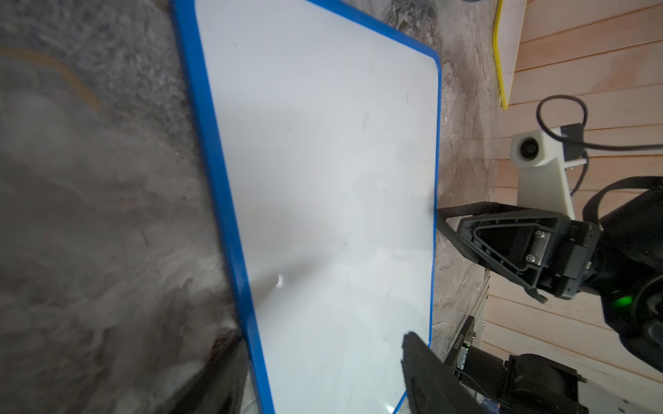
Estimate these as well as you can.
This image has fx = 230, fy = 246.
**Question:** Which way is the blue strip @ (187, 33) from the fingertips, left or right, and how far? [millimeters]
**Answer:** Taken left-right from the claw, the blue strip @ (187, 33) is located 41 mm to the left.

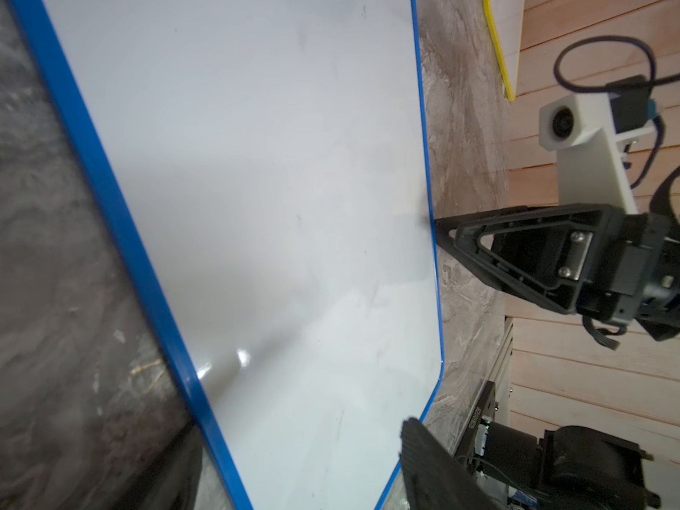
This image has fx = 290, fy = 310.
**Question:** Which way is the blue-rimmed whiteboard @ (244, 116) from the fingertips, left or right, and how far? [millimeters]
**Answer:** Taken left-right from the claw, the blue-rimmed whiteboard @ (244, 116) is located 20 mm to the left.

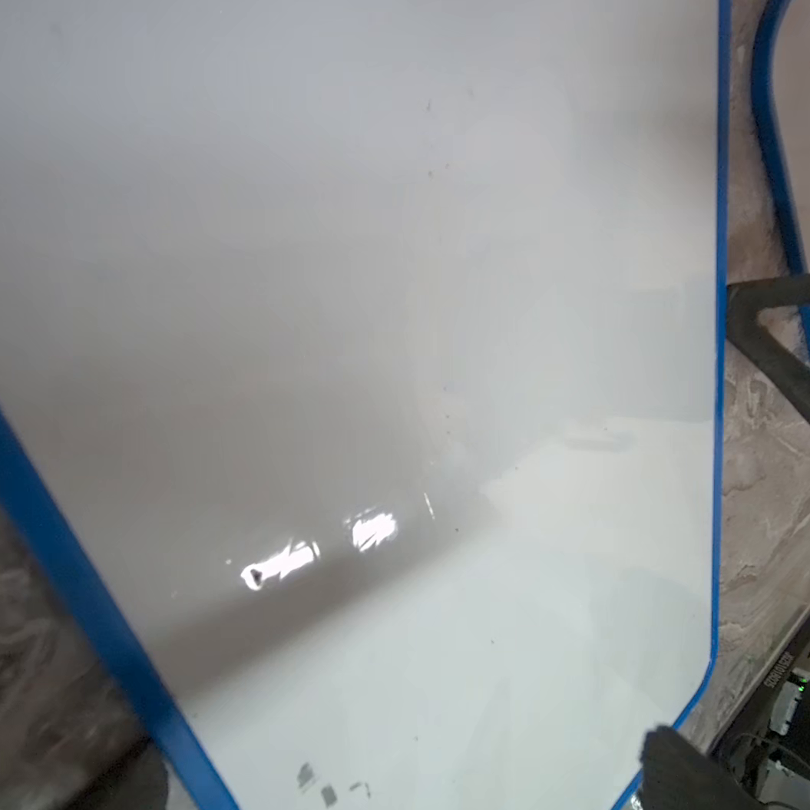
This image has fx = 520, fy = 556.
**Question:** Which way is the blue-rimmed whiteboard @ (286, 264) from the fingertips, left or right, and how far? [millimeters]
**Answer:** Taken left-right from the claw, the blue-rimmed whiteboard @ (286, 264) is located 20 mm to the left.

